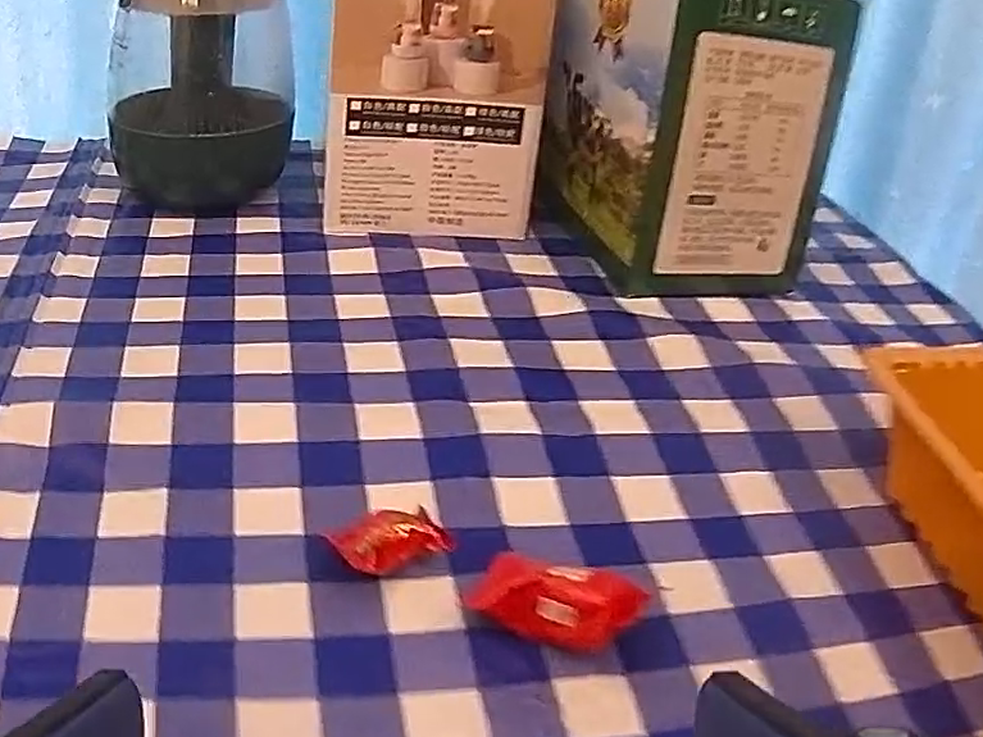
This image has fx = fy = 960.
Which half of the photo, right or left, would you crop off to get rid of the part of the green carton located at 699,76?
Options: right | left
right
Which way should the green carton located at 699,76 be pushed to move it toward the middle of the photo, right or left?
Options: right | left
left
